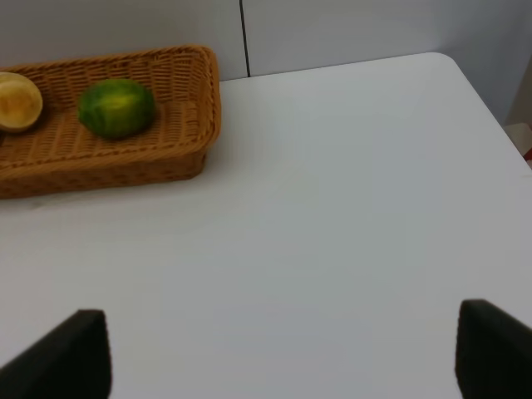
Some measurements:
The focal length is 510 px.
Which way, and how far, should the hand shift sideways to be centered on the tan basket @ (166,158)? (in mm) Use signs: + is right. -88
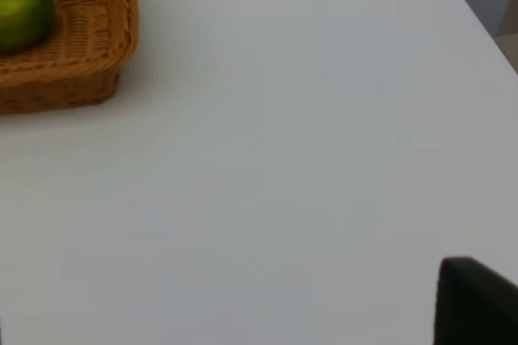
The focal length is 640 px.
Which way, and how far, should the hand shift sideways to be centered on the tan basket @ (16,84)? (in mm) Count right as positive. -129
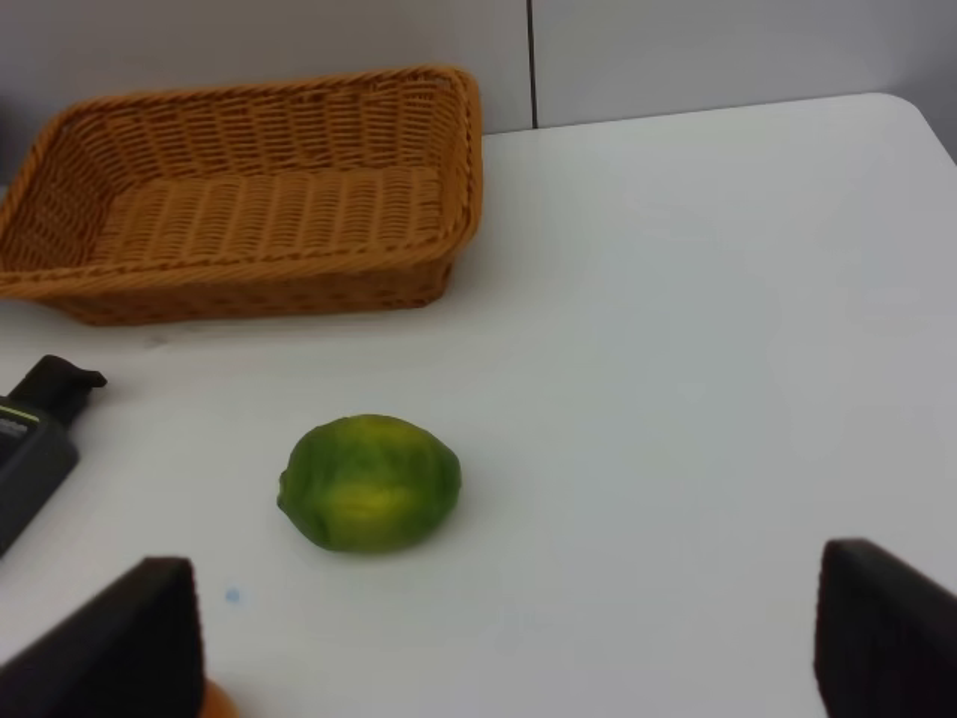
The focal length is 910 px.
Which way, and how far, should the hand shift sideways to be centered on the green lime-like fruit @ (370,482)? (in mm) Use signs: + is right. -44
